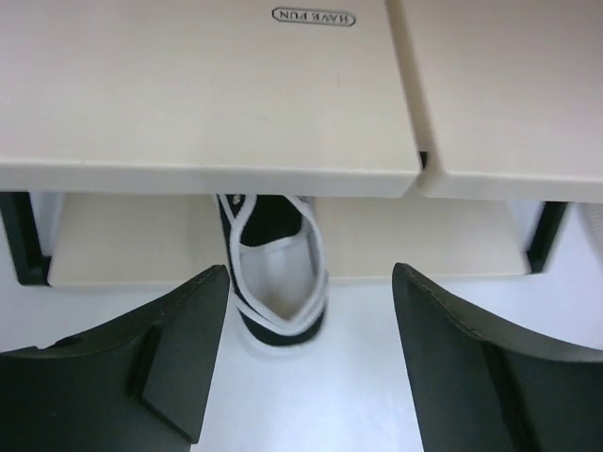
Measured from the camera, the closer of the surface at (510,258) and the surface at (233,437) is the surface at (233,437).
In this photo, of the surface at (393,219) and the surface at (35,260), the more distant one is the surface at (393,219).
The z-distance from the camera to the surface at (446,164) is 6.1 inches.
